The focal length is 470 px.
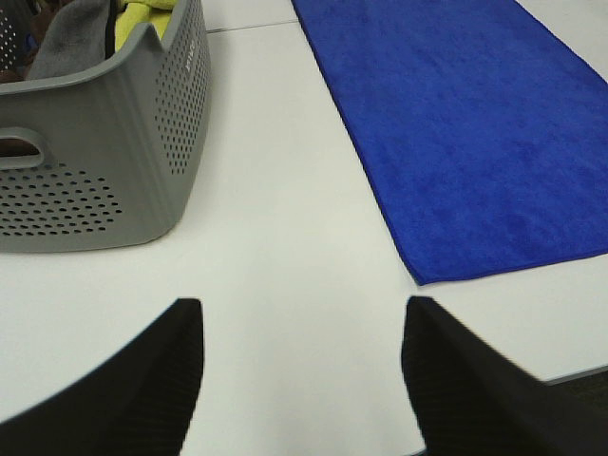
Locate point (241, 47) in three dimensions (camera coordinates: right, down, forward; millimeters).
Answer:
(-85, -223, 658)

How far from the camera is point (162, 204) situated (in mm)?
419

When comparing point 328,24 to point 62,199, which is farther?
point 328,24

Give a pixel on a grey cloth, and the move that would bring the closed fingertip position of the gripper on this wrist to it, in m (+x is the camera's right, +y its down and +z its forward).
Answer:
(71, 33), offset (-0.240, -0.213, 0.373)

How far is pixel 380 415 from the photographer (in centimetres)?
34.3

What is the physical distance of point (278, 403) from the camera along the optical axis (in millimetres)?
351

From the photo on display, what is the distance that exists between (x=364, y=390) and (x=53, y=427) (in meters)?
0.319

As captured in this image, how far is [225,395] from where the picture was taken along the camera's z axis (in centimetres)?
35.6

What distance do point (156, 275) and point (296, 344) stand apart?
0.475 feet

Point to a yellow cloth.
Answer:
(142,12)

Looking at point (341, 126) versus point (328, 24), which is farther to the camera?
point (328, 24)

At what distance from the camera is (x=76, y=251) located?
446 millimetres

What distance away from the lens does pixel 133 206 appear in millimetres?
399

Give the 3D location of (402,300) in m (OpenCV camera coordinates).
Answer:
(0.086, 0.080, 0.402)

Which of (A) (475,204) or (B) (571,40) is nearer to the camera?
(A) (475,204)

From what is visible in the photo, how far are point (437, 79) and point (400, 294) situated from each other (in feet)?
1.023

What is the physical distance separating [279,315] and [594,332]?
0.833 feet

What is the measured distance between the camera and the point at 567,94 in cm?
56.5

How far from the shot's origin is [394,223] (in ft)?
1.484
